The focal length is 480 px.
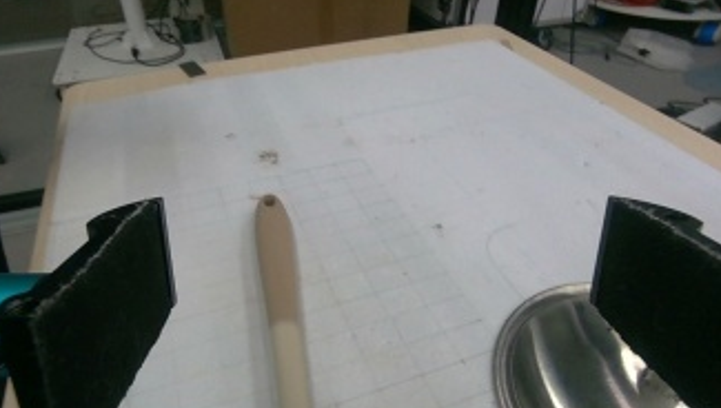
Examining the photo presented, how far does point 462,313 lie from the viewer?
279 millimetres

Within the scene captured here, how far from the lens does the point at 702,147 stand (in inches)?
16.97

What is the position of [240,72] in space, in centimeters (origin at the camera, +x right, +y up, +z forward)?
(-14.0, 15.4, 55.5)

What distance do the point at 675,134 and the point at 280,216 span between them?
36.6 cm

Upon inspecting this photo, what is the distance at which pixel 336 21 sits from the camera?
6.296 feet

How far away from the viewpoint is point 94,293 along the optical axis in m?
0.065

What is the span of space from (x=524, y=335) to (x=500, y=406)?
0.045 m

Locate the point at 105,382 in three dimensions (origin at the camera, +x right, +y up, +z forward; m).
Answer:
(-0.037, -0.026, 0.067)

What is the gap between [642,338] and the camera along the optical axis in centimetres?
8.5

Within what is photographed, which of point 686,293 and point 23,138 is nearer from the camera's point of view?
point 686,293

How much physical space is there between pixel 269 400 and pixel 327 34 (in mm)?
1881

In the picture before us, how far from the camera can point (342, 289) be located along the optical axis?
11.46 inches

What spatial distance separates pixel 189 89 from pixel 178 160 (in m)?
0.141

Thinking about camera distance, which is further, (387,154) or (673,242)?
(387,154)

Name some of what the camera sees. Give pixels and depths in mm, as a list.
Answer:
- slotted spoon (289, 344): 246 mm

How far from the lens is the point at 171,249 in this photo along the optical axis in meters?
0.314

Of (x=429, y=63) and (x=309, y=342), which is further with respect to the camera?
(x=429, y=63)

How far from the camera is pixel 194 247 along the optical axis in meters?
0.316
